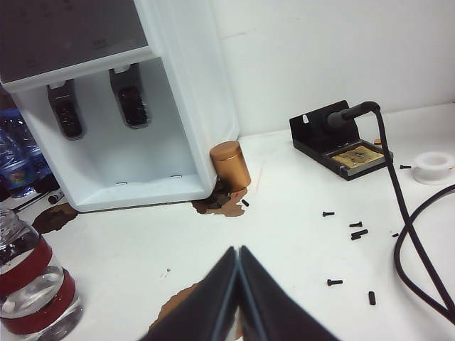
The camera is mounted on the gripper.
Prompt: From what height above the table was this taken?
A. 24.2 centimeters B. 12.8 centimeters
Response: A.

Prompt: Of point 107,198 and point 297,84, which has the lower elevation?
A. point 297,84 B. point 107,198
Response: B.

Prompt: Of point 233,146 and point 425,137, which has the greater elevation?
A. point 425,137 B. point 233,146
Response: B.

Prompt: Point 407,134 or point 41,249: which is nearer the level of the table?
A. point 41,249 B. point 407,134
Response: B.

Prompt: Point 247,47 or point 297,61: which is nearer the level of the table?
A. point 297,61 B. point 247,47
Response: A.

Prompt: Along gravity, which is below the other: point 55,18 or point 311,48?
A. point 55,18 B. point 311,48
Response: B.

